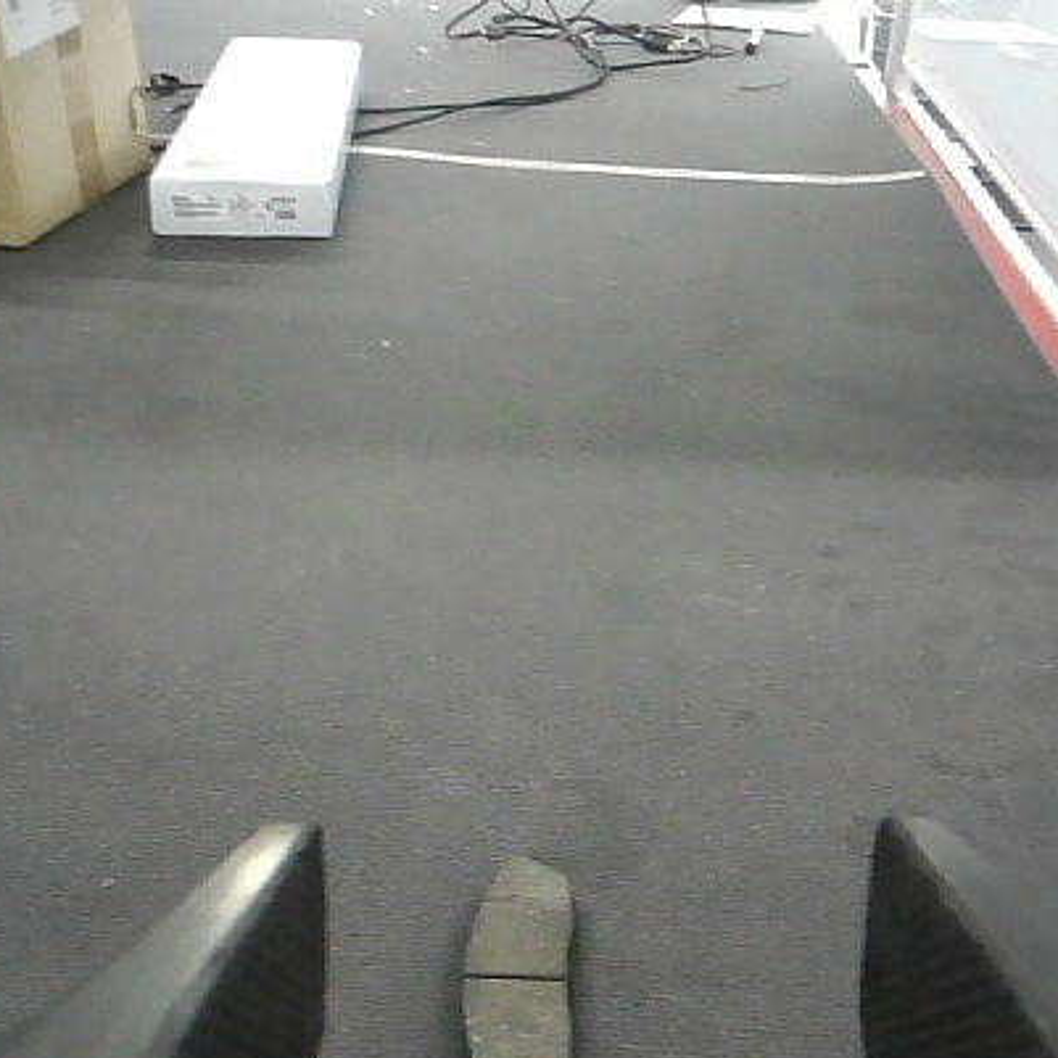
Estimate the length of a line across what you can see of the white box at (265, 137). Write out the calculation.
Physical span ≈ 14.1 cm
Edge pixels: (177, 134), (346, 140)
Apparent span = √((346 - 177)² + (140 - 134)²) = 169 px
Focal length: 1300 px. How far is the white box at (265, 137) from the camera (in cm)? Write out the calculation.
Distance from the camera = focal length × physical span / apparent span = 1300 × 14.1 / 169 = 108.5 cm
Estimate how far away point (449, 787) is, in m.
0.498
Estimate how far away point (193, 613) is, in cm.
59.4
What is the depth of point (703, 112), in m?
1.459
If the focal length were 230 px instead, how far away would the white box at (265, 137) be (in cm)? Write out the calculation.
Distance from the camera = focal length × physical span / apparent span = 230 × 14.1 / 169 = 19.2 cm
